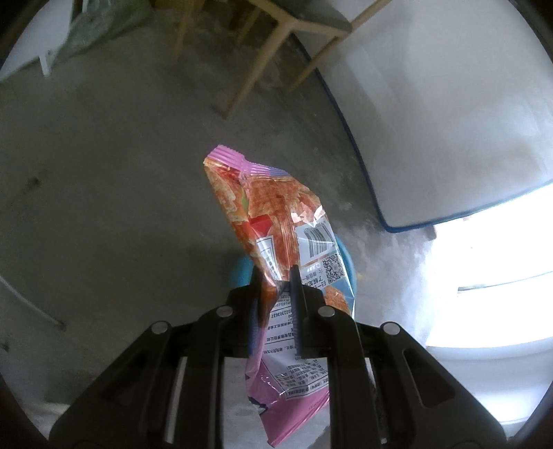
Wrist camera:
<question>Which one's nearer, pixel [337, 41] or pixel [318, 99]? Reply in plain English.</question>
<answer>Weighing pixel [337, 41] against pixel [318, 99] for camera distance, the nearer is pixel [337, 41].</answer>
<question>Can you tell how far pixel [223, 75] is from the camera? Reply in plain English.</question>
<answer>Pixel [223, 75] has a depth from the camera of 63 cm.</answer>
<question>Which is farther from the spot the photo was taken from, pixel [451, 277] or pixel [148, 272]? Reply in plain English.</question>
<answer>Between pixel [451, 277] and pixel [148, 272], the object deeper in the scene is pixel [451, 277].</answer>
